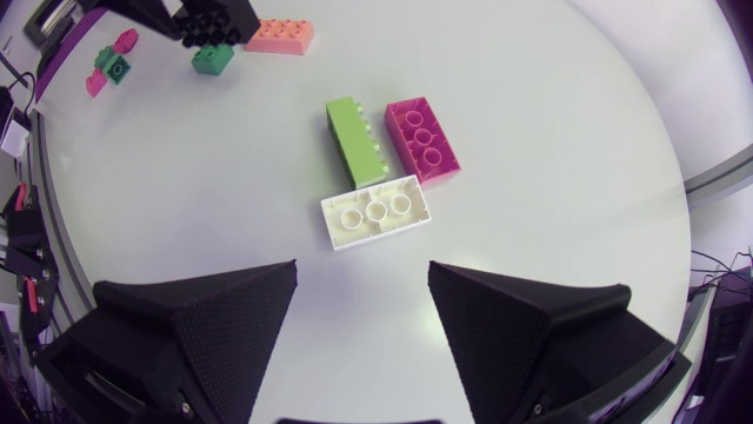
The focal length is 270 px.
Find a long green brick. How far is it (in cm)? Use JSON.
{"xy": [367, 169], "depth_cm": 16.1}
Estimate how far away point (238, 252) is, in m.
0.171
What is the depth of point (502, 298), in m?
0.063
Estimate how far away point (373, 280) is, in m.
0.173
